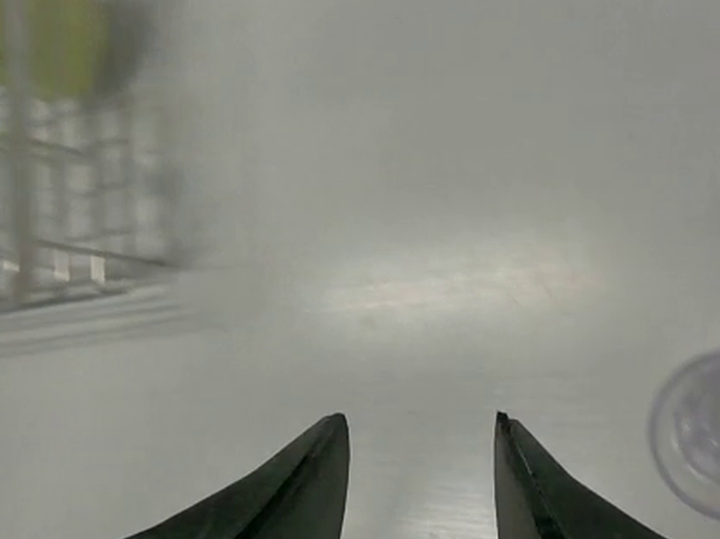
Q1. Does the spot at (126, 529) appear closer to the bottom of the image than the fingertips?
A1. Yes.

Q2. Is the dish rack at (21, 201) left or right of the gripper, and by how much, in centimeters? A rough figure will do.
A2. 22 centimeters to the left.

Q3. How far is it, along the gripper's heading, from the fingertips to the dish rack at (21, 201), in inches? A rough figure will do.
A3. 8 inches forward.

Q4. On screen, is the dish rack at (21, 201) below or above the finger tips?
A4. Above.

